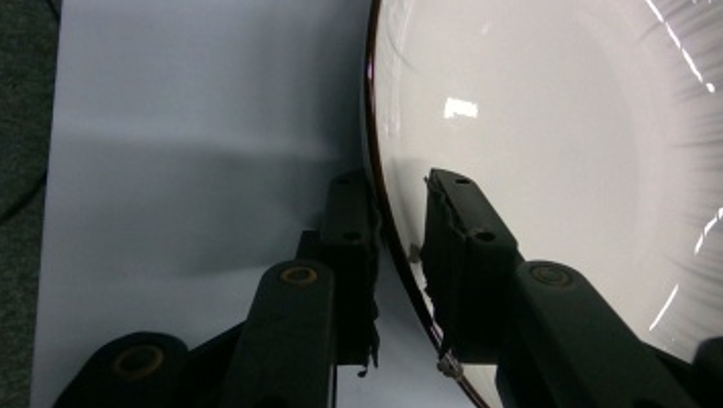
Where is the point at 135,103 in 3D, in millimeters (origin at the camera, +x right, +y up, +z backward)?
(-48, 21, -92)

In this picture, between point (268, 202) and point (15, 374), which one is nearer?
point (268, 202)

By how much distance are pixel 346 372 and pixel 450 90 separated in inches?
3.34

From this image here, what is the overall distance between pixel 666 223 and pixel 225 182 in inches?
6.85

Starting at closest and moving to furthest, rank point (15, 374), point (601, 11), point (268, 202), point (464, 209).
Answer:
point (464, 209) → point (268, 202) → point (601, 11) → point (15, 374)

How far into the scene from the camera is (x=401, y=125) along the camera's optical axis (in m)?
0.124

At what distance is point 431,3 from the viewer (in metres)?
0.130

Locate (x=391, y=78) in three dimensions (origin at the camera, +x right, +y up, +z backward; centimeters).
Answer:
(0.8, 3.4, -12.1)

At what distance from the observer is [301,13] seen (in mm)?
111

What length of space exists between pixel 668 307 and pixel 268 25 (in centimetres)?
17.8

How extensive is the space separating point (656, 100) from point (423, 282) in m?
0.147

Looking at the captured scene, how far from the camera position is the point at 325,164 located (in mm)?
113

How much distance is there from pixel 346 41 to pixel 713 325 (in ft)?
0.563

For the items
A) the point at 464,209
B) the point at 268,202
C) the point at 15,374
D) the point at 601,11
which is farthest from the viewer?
the point at 15,374

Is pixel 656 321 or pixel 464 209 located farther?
pixel 656 321

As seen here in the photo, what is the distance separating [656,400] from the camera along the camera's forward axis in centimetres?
4.6

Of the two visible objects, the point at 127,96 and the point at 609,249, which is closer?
the point at 127,96

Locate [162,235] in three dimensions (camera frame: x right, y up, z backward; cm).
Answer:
(-4.2, -0.7, -9.3)

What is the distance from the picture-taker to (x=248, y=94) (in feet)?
0.341

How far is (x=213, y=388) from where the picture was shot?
60mm

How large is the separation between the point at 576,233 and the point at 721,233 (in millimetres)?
69

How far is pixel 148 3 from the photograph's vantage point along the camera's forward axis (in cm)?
9.5

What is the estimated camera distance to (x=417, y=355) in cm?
12.5
